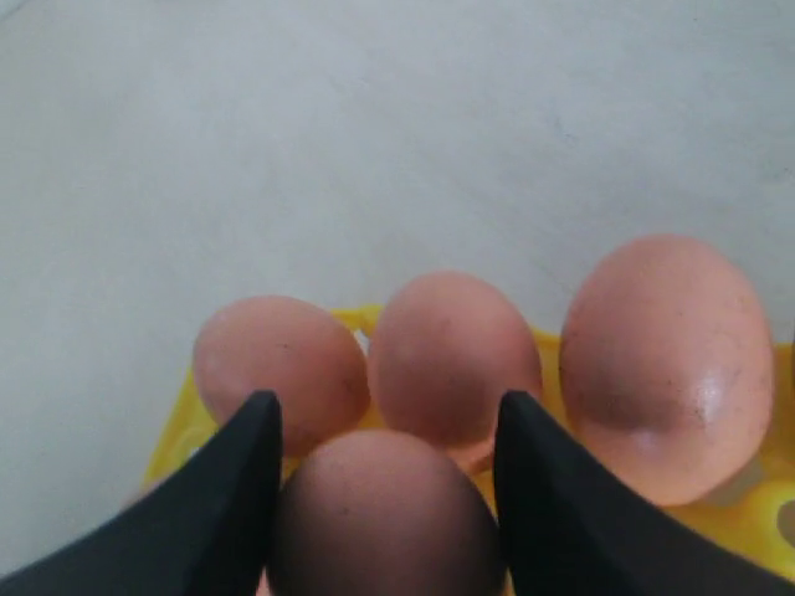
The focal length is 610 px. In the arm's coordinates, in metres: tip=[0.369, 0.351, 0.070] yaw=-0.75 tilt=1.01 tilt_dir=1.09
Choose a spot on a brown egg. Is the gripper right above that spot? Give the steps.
Brown egg: at (666, 347)
Spot straight below the gripper: (490, 524)
Error right in the picture ≈ 0.053 m
Error up in the picture ≈ 0.014 m
Picture right, in the arm's axes = (cos(yaw), sin(yaw)) = (cos(-0.75), sin(-0.75)) = (0.732, -0.682)
Picture up, in the arm's axes = (-sin(yaw), cos(yaw)) = (0.682, 0.732)
Move = error right × picture right + error up × picture up = 0.053 × (0.732, -0.682) + 0.014 × (0.682, 0.732) = (0.048, -0.026) m
Goal = tip + move = (0.369, 0.351) + (0.048, -0.026) = (0.417, 0.325) m
Length of the move = √(0.048² + (-0.026)²) = 0.055 m
Lined up (within 0.02 m)? 0.055 ≥ 0.02, so no
